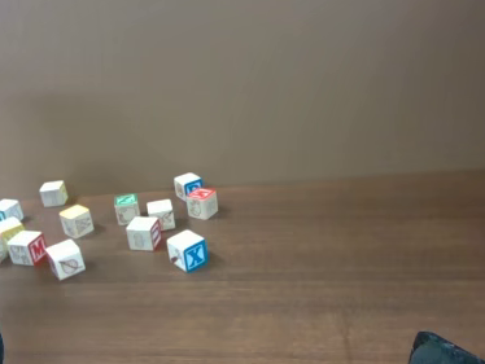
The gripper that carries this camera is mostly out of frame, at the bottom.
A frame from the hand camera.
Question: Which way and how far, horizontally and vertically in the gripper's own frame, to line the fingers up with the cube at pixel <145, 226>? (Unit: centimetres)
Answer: left by 7.4, down by 16.6

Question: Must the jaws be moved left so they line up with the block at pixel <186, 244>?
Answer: Yes

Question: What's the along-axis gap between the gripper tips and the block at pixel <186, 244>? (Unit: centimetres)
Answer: 31.4

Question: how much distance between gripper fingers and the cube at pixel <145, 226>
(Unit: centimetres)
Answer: 40.8

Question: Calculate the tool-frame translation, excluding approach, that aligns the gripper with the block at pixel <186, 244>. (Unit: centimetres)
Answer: left by 2.3, down by 16.0

